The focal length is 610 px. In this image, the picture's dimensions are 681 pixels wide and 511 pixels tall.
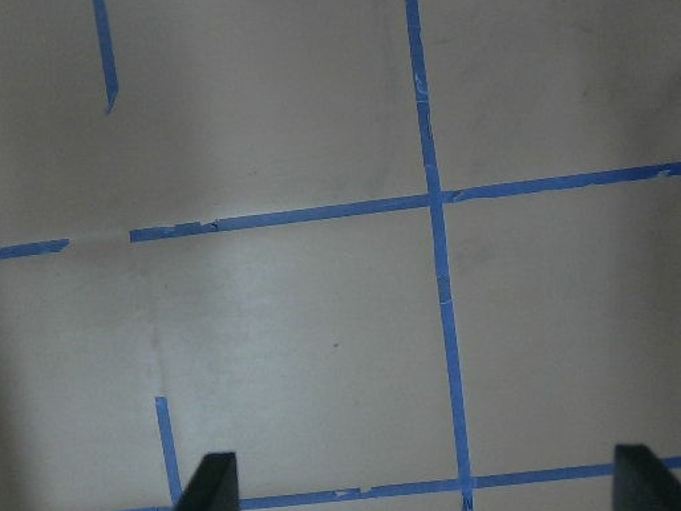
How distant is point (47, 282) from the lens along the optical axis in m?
0.528

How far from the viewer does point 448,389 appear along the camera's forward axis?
0.508m

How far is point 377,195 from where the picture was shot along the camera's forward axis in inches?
19.30

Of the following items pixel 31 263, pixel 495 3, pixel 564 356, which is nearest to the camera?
pixel 495 3

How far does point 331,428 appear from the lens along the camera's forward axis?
0.522 metres

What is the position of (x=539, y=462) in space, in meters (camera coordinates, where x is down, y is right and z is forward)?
(0.173, 0.166, 0.509)

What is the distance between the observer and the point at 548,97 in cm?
46.6

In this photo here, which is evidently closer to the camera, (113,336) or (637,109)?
(637,109)

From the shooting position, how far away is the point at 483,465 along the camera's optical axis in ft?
1.686

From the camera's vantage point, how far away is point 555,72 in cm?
46.3

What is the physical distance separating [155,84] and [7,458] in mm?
348

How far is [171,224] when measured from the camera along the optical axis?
0.510m

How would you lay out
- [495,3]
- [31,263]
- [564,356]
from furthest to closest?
[31,263] → [564,356] → [495,3]

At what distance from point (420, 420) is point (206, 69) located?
1.095 ft

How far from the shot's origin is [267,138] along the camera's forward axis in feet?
1.616

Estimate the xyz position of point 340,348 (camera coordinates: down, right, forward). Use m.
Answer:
(0.077, 0.000, 0.512)

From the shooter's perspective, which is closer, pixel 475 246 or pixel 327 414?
pixel 475 246

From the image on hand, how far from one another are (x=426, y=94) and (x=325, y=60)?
0.275ft

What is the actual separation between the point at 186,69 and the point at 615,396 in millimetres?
436

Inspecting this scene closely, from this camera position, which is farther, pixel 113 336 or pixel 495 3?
pixel 113 336

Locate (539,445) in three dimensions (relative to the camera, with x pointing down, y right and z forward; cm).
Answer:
(15.8, 16.6, 50.7)

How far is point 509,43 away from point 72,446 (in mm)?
494

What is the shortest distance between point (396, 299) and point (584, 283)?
153 millimetres
